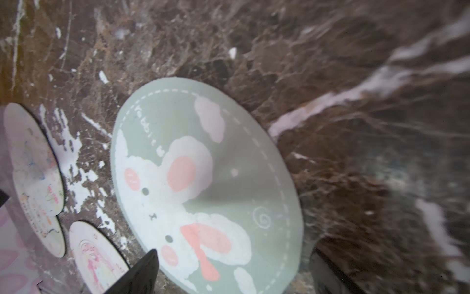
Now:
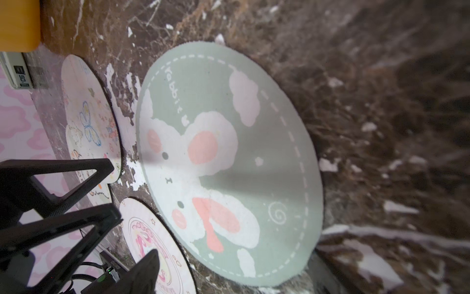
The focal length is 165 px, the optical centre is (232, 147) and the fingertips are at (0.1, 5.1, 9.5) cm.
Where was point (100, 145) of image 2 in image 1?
[44, 179]
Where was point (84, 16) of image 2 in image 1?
[18, 70]
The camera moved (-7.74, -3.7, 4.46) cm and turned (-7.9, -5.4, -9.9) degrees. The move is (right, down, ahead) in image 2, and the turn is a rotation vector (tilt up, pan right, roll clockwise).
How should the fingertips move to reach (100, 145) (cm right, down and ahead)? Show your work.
Match in image 1: (44, 179)
Lens distortion: small
With the camera's turn undone = (44, 179) rotated by (7.9, 5.4, 9.9) degrees = (76, 126)
Disparity in x = 76 - 100 = -24 px
Pixels from centre = 76 - 232 = -156 px
Depth = (focal length * move right - pixels from centre * move ahead) / disparity = (165 * (-7.74) - (-156) * 4.46) / (-24) = (-1277.1 - (-695.76)) / (-24) = -581.34 / (-24) = 24.2 cm
Right of the camera ~ -19.5 cm
Down from the camera ~ -0.2 cm
From the fingertips = (right, down, depth) - fingertips = (-19.5, -0.2, 24.2) - (0.1, 5.1, 9.5) = (-19.6, -5.3, 14.7) cm
Between the fingers? no
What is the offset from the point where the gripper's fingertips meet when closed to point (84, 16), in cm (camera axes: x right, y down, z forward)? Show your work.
Match in image 1: (18, 70)
Lens distortion: small
With the camera's turn undone = (18, 70) rotated by (7.9, 5.4, 9.9) degrees = (56, 16)
Disparity in x = 56 - 84 = -28 px
Pixels from centre = 56 - 232 = -176 px
Depth = (focal length * move right - pixels from centre * move ahead) / disparity = (165 * (-7.74) - (-176) * 4.46) / (-28) = (-1277.1 - (-784.96)) / (-28) = -492.14 / (-28) = 17.6 cm
Right of the camera ~ -15.9 cm
Down from the camera ~ -13.1 cm
From the fingertips = (right, down, depth) - fingertips = (-15.9, -13.1, 17.6) - (0.1, 5.1, 9.5) = (-16.0, -18.2, 8.1) cm
Between the fingers? no
